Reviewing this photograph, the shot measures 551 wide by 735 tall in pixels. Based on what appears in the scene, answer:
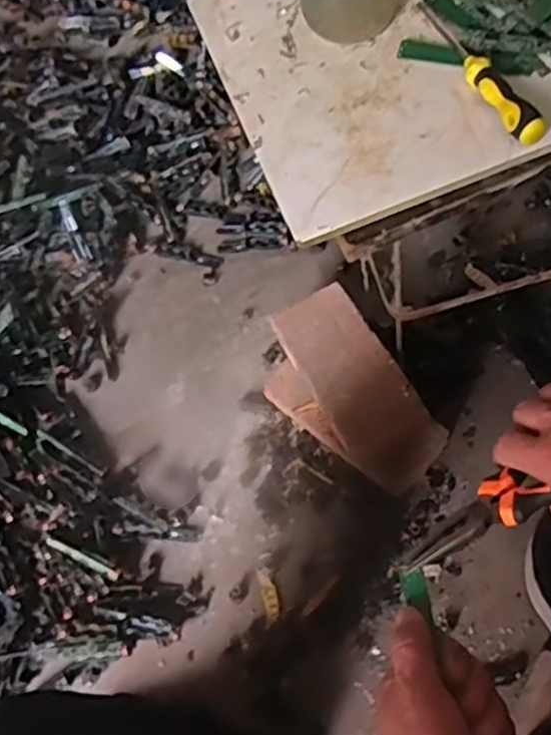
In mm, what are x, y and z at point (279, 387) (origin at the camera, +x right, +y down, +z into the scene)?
(6, 26, 879)

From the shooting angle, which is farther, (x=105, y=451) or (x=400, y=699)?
(x=105, y=451)

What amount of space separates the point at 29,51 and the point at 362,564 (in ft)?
3.051

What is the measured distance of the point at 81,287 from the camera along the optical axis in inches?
40.03

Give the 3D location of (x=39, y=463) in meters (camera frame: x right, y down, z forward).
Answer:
(-0.283, 0.119, 0.897)

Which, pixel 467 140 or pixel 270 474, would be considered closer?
pixel 467 140

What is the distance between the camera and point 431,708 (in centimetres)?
34.5

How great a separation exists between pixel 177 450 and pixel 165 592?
17.4cm

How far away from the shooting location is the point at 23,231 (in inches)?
40.02

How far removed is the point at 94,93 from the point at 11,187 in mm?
198

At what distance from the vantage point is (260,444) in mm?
877

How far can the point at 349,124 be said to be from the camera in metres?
0.518

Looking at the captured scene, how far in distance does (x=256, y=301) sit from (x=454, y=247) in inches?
10.81

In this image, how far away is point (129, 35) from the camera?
3.830ft

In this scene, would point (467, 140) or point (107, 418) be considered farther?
point (107, 418)

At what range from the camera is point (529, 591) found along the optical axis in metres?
0.752

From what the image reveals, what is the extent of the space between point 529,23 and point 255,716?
66.3 centimetres

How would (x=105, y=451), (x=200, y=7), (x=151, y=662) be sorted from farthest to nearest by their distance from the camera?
(x=105, y=451)
(x=151, y=662)
(x=200, y=7)

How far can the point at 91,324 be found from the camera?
980mm

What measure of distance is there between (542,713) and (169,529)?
1.510ft

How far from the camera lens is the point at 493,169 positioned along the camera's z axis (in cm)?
48.9

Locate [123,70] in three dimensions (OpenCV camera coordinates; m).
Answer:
(-0.222, -0.440, 1.130)

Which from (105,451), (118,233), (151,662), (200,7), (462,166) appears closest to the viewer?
(462,166)
